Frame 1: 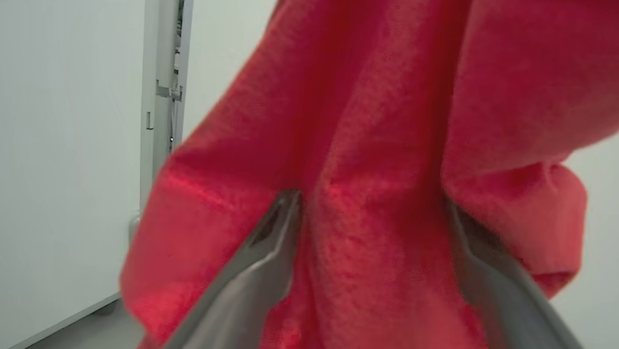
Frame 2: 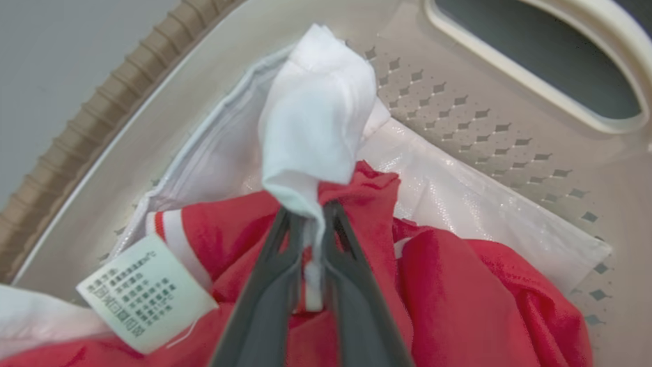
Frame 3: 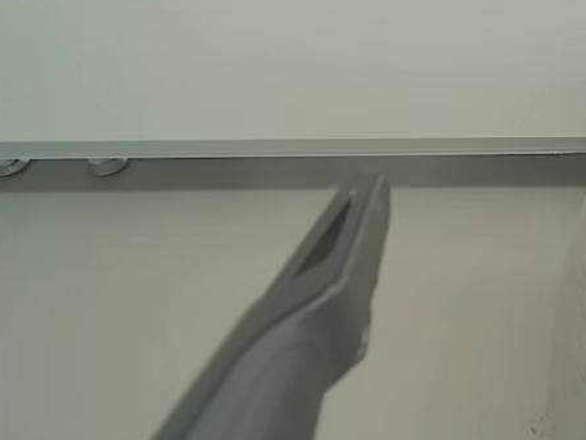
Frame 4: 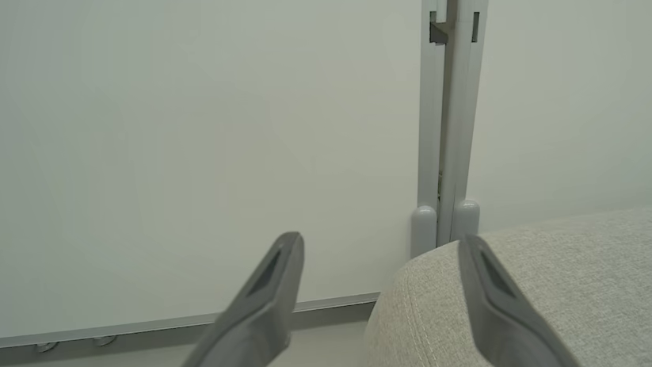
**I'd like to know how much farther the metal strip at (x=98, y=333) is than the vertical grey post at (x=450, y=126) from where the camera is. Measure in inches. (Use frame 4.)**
Close to 3.6 inches.

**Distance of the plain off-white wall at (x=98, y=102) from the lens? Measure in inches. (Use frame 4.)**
The depth is 21.5 inches.

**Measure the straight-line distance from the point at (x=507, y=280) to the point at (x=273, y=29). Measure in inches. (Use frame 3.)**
I get 11.4 inches.

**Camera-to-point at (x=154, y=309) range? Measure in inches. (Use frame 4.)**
I'd estimate 25.7 inches.

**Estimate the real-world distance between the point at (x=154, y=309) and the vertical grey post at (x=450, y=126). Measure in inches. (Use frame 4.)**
It comes to 21.6 inches.

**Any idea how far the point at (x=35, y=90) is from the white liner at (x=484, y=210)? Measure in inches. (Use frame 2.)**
Straight line: 12.4 inches.

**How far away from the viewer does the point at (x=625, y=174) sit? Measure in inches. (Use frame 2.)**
The depth is 5.8 inches.

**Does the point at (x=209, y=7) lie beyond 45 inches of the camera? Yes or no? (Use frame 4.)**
No

